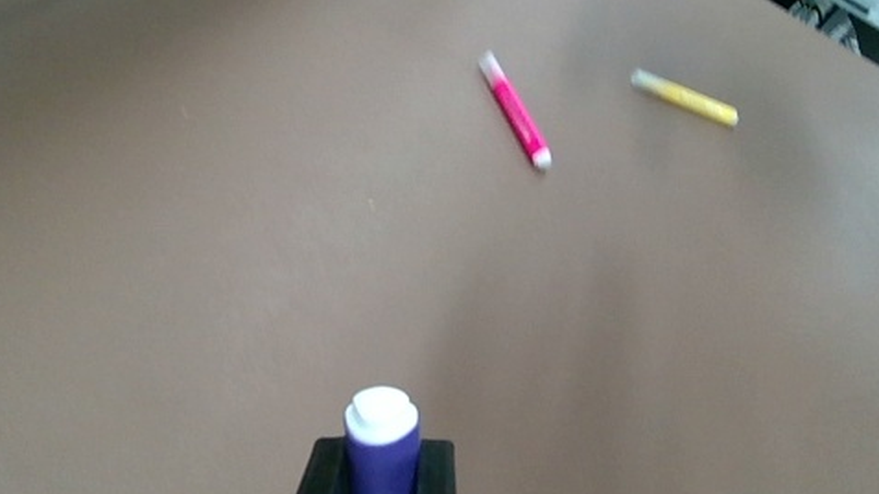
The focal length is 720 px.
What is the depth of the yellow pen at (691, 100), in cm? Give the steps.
True size ~ 11.6 cm
Opposite edges: (632, 76), (737, 119)
Apparent size = sqrt((737 - 632)**2 + (119 - 76)**2) = 113 px
Depth = focal length * true size / apparent size = 720 * 11.6 / 113 = 73.9 cm
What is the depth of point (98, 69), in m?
0.44
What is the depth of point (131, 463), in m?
0.29
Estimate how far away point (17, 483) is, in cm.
27.3
